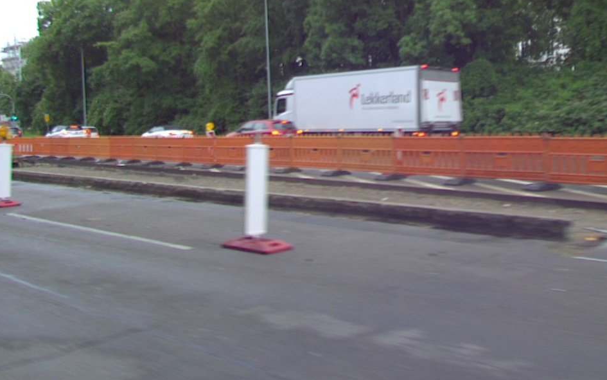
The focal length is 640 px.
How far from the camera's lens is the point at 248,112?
4814cm

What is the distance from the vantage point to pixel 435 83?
79.5 ft

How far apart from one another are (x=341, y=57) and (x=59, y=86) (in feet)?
159

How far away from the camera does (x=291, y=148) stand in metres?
19.5

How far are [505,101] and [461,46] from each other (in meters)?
5.94

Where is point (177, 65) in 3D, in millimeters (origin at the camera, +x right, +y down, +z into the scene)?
(-10756, -10548, 56329)

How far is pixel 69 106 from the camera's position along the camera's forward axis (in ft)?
250

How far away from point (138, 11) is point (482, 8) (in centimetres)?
3001

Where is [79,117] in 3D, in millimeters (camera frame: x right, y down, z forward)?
(-25222, -8177, 75902)

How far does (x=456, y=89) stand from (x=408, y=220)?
16098 mm

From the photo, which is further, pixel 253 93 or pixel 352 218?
pixel 253 93

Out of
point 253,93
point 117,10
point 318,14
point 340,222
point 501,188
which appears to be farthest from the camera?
point 117,10

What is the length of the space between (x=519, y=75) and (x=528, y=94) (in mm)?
3128

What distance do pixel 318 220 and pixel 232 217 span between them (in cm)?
145

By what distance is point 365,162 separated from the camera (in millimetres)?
16943

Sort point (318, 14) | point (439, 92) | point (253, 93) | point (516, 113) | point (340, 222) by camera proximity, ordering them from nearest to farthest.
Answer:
point (340, 222) < point (439, 92) < point (516, 113) < point (318, 14) < point (253, 93)

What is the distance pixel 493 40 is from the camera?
33.8 meters

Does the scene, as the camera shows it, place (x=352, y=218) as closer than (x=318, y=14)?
Yes

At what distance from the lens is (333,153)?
1798 cm

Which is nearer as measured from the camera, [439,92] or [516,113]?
[439,92]

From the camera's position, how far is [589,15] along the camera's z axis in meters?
28.2

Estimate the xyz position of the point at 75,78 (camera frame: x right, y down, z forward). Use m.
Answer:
(-24.97, -12.09, 73.46)

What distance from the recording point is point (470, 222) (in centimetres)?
959
